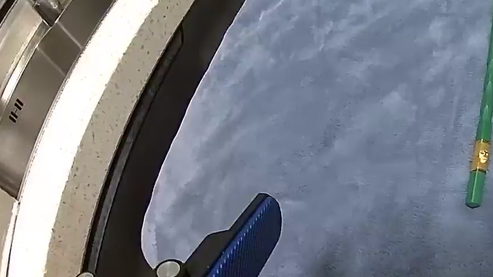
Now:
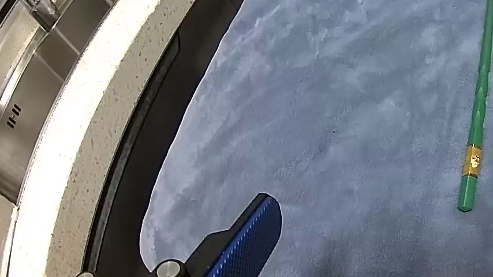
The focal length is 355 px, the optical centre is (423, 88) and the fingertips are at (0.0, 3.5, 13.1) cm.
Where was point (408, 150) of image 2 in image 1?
[414, 144]
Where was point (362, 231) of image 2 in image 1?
[366, 226]
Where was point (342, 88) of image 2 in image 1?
[346, 81]
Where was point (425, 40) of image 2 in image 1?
[431, 34]
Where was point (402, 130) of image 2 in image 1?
[407, 124]
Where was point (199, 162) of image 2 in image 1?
[202, 156]
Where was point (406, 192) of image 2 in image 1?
[411, 187]
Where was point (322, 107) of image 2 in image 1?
[326, 101]
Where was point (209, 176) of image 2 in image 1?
[211, 170]
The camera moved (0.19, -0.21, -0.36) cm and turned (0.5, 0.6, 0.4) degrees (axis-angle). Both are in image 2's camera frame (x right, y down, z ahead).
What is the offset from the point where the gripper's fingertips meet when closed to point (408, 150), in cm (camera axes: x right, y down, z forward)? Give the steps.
In image 1: (414, 144)
Lens distortion: small
With the camera's turn undone = (414, 144) rotated by (-0.5, -0.6, -0.4) degrees = (411, 147)
Disparity in x = 411 − 408 = 3 px, too small to triangulate
Depth by eye ≈ 21.8 cm
Right of the camera = (x − centre x) × depth ÷ focal length = (408 − 423) × 21.8 ÷ 355 = -0.9 cm
Down from the camera = (y − centre y) × depth ÷ focal length = (150 − 88) × 21.8 ÷ 355 = 3.8 cm
From the fingertips = (right, down, depth) − fingertips = (-0.9, 3.8, 21.8) − (0.0, 3.5, 13.1) = (-0.9, 0.3, 8.7) cm
Between the fingers? no
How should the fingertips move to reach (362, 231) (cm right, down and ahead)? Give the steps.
In image 1: (366, 226)
Lens distortion: too large to triangulate
Depth by eye ≈ 19.3 cm
Right of the camera ≈ -3.6 cm
Down from the camera ≈ 8.3 cm
From the fingertips = (right, down, depth) − fingertips = (-3.6, 8.3, 19.3) − (0.0, 3.5, 13.1) = (-3.6, 4.8, 6.2) cm
Between the fingers? no
